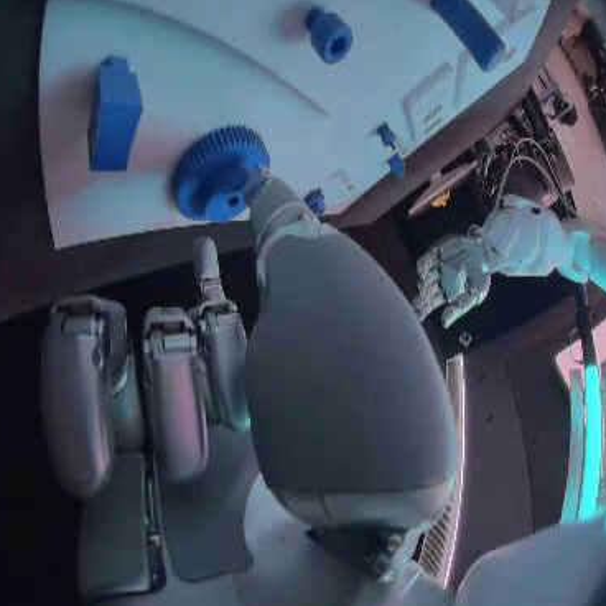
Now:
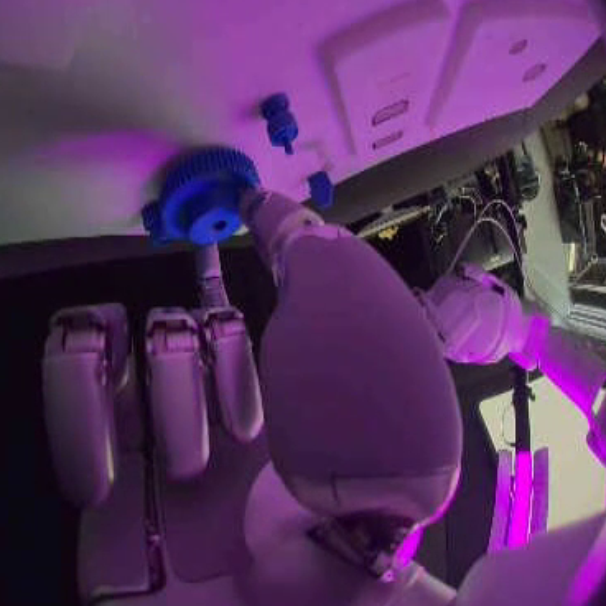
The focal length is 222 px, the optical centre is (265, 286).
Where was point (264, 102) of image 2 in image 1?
[379, 127]
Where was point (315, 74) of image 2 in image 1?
[400, 110]
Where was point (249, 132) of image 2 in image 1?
[369, 141]
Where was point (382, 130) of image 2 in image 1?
[429, 122]
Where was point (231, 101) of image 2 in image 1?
[368, 129]
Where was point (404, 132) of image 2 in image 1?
[441, 117]
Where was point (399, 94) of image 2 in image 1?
[436, 104]
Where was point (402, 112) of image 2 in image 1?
[439, 110]
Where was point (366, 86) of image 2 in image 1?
[421, 108]
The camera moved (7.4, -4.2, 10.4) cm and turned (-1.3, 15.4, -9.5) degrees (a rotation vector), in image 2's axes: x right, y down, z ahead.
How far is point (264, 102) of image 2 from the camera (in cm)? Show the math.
In image 1: (379, 127)
Lens distortion: too large to triangulate
Depth: about 8.4 cm
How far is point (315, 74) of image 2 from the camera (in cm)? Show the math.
In image 1: (400, 110)
Lens distortion: too large to triangulate
Depth: about 7.5 cm
